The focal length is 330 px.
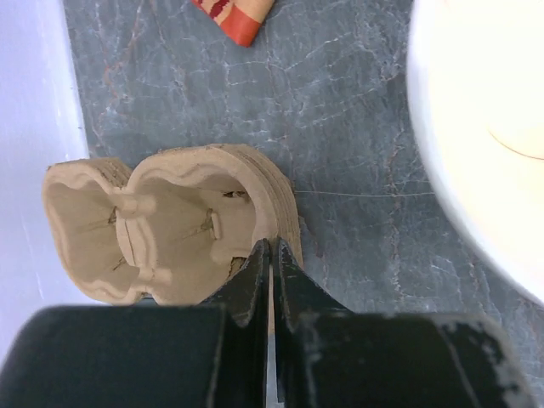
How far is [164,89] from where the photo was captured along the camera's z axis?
246 millimetres

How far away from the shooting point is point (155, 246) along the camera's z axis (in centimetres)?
18.9

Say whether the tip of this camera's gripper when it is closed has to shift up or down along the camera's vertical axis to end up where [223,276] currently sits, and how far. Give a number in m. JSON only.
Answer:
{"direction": "down", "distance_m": 0.028}

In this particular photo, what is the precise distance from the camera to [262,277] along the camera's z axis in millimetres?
101

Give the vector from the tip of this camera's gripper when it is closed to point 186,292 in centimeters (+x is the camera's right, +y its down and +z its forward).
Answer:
(-5.1, 3.3, 4.6)

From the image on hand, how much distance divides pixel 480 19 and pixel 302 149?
0.11 meters

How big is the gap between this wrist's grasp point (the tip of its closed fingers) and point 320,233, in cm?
7.4

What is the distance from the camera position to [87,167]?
0.19 meters

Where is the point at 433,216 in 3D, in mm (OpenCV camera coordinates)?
(85, 6, 181)

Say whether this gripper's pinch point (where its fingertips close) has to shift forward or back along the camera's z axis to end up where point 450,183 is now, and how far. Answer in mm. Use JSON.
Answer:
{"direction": "back", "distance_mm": 93}

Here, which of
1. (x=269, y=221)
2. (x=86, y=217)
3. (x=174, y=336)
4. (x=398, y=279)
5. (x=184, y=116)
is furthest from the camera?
(x=184, y=116)

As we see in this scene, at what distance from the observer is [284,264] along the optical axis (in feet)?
0.36

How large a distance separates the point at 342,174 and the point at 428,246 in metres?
0.06

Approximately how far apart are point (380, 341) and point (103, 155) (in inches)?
12.64

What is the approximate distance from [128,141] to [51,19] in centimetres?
12.9

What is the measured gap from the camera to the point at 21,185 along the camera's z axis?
0.961 feet

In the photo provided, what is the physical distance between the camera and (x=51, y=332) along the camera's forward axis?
33 millimetres

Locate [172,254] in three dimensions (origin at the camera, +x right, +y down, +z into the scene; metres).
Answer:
(-0.062, 0.030, 0.199)

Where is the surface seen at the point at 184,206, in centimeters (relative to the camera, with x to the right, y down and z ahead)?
(-5.7, 0.1, 20.7)

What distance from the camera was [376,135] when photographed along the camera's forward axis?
184mm

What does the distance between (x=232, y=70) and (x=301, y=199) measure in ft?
0.31

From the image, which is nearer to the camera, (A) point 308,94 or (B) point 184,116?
(A) point 308,94

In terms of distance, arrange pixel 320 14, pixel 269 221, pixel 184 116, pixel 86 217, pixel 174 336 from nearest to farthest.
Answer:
1. pixel 174 336
2. pixel 269 221
3. pixel 320 14
4. pixel 86 217
5. pixel 184 116

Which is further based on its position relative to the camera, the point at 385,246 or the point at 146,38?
the point at 146,38

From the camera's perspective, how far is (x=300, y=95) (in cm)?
19.8

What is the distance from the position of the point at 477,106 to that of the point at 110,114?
26.9 cm

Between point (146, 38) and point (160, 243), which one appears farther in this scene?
point (146, 38)
